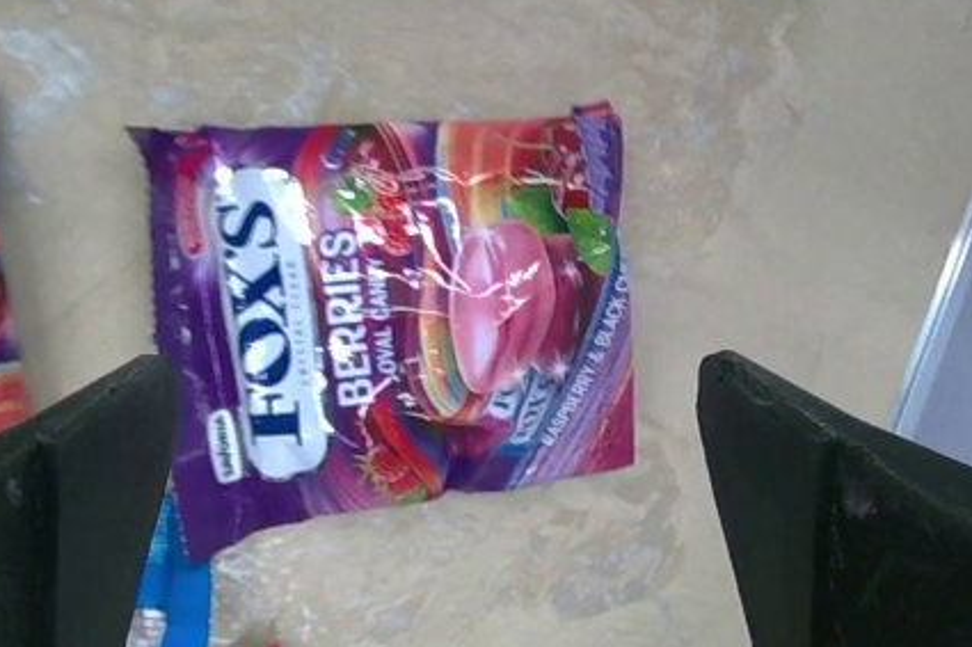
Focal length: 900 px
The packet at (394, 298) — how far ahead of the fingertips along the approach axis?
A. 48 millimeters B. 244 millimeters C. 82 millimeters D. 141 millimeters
C
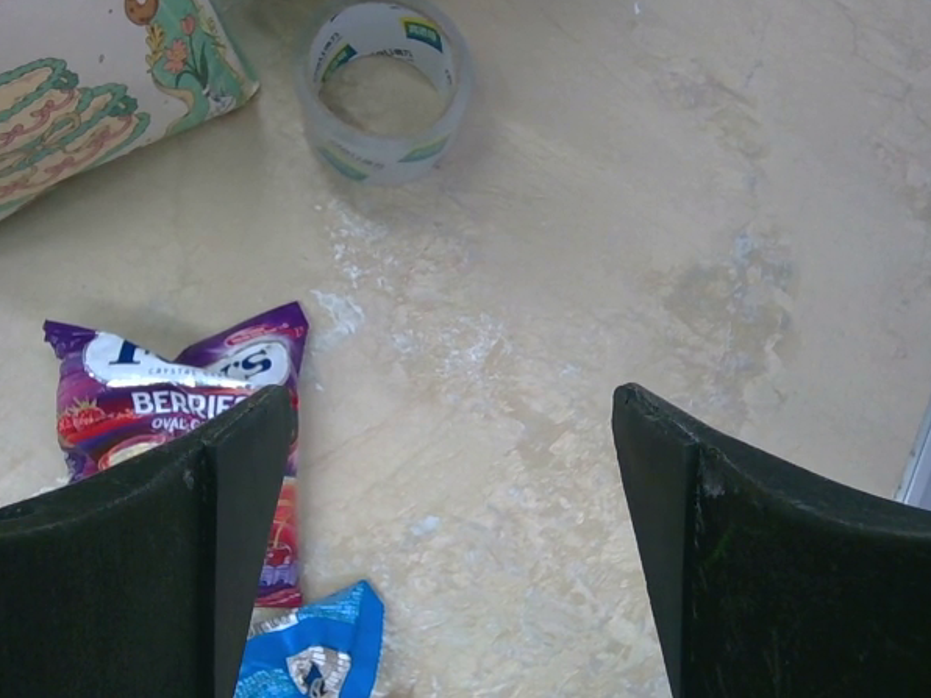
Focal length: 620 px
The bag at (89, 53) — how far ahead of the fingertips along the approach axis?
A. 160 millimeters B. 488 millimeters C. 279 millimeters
A
